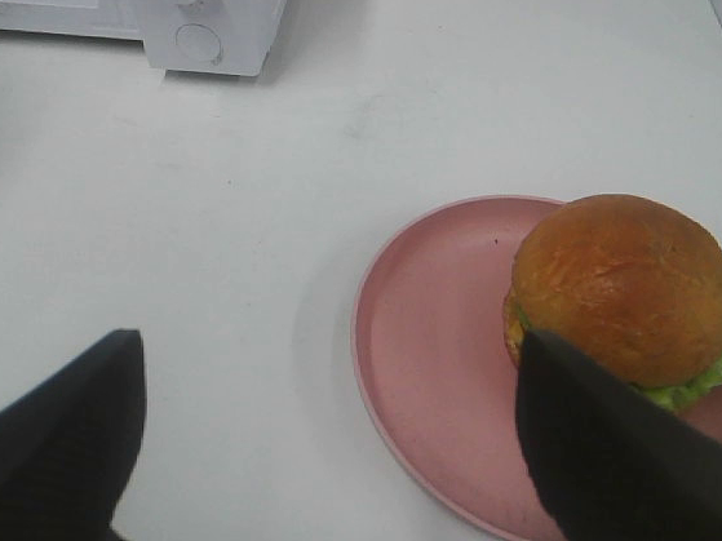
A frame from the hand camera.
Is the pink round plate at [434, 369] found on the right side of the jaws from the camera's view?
Yes

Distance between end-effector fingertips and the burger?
22.0 cm

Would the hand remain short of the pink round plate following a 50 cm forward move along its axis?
No

